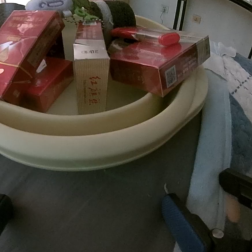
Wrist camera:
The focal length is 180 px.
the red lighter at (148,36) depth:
0.160 m
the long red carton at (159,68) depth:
0.114 m
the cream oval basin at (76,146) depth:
0.089 m
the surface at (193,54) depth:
0.139 m
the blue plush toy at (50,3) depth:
0.141 m
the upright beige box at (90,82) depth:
0.127 m
